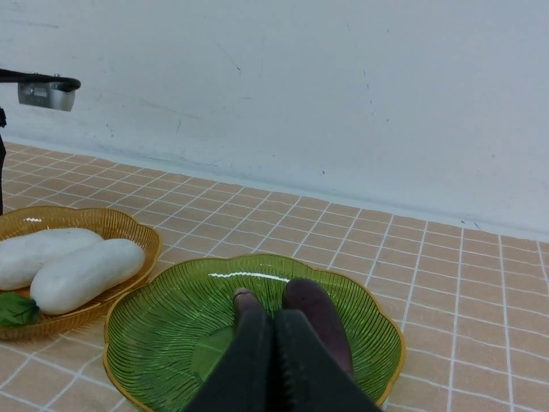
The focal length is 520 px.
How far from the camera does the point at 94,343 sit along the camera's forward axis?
47.0cm

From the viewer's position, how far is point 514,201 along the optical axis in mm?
754

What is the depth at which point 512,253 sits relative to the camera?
0.706 m

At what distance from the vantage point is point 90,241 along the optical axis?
0.548 m

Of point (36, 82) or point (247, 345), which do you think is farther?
point (36, 82)

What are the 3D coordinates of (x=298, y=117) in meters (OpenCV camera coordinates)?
(0.037, -0.138, 0.812)

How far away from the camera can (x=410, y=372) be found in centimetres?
46.4

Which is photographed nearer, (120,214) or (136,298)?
(136,298)

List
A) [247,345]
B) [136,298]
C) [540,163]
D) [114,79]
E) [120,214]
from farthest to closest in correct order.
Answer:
[114,79], [540,163], [120,214], [136,298], [247,345]

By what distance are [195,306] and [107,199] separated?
0.340 m

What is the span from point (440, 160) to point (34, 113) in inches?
29.54

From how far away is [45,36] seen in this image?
90.9 cm

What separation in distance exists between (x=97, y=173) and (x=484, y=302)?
25.49 inches

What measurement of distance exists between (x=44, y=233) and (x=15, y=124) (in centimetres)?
57.7

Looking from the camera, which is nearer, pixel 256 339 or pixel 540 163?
pixel 256 339

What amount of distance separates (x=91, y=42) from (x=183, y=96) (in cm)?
18.7

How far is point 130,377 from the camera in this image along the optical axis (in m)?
0.415

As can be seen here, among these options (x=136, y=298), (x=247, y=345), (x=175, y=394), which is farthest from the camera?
(x=136, y=298)

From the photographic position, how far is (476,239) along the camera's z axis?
0.739 m

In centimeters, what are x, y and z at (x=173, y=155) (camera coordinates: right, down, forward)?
(-18.0, -9.0, 92.1)

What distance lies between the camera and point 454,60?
0.706m

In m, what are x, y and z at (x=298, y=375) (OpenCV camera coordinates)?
(0.004, 0.028, 0.086)

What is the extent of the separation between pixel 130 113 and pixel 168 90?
96 mm
